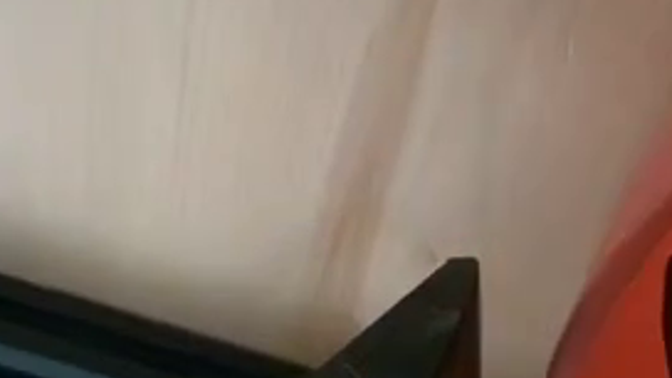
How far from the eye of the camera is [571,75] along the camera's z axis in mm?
141

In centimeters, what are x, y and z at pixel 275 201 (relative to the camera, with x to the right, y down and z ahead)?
(-1.2, 0.2, 17.4)

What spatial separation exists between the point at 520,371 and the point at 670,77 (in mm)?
78

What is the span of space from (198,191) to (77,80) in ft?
0.105

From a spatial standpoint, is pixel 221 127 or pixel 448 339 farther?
pixel 221 127

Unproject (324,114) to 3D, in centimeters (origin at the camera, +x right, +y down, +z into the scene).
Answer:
(-0.1, -1.5, 16.0)

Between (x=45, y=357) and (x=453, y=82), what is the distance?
11.3cm

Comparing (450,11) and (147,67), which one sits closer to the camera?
(450,11)

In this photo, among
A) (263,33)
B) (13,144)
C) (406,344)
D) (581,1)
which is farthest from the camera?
(13,144)

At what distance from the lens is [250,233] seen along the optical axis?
181mm

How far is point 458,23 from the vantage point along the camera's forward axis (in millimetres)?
143

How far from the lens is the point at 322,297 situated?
0.604 ft

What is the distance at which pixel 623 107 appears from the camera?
14.1 cm

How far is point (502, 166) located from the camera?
154mm

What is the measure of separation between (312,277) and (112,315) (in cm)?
5.0

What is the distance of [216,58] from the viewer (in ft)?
0.528

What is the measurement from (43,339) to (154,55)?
0.249 feet

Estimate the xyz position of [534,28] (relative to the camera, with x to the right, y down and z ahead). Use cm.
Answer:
(3.5, -2.9, 13.9)

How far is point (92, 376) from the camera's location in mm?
195

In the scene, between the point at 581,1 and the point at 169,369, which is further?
the point at 169,369

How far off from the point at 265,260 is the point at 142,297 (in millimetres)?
34

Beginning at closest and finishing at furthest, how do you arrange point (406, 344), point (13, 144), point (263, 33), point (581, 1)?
point (406, 344) → point (581, 1) → point (263, 33) → point (13, 144)

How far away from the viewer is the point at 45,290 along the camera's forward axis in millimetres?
204
